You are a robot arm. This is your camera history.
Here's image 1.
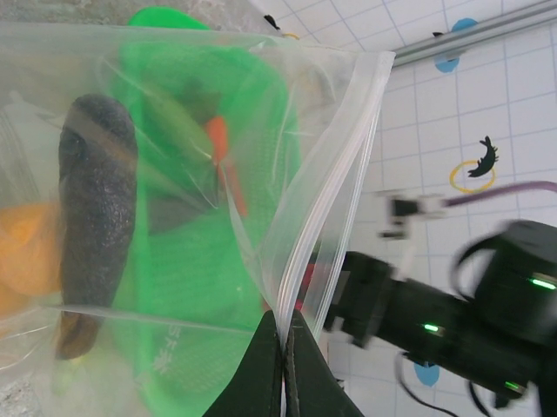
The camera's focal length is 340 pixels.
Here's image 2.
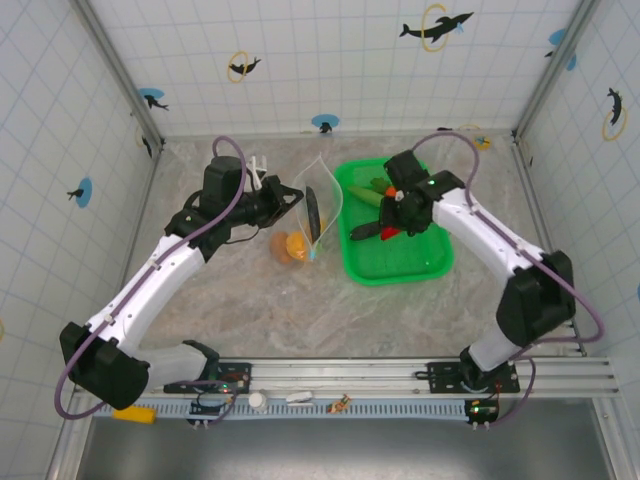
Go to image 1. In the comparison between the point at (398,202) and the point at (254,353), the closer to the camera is the point at (254,353).
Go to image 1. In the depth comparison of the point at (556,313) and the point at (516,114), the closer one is the point at (556,313).
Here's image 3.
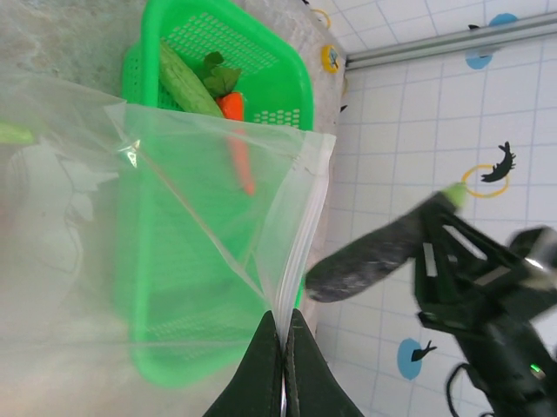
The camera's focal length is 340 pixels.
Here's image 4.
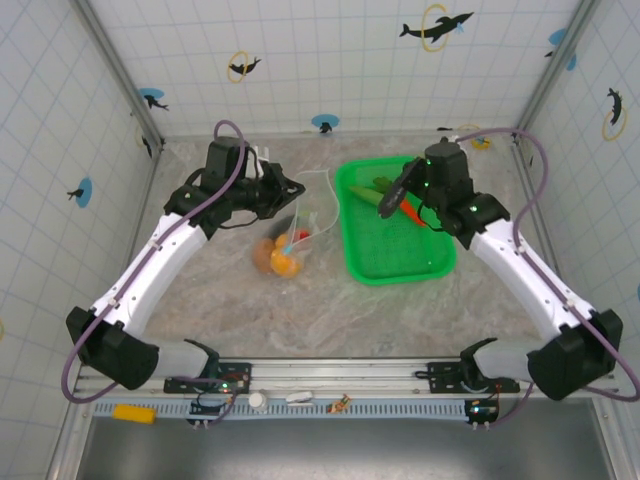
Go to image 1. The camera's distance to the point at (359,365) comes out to 765 mm.
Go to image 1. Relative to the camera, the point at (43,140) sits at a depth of 318 mm.
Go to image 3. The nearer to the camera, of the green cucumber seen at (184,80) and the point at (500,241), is the green cucumber seen at (184,80).
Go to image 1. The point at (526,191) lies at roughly 632 mm from the camera.
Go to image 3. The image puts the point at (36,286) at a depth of 299 mm.
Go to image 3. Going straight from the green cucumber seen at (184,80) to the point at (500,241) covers 627 mm.
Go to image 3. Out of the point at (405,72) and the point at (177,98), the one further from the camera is the point at (405,72).
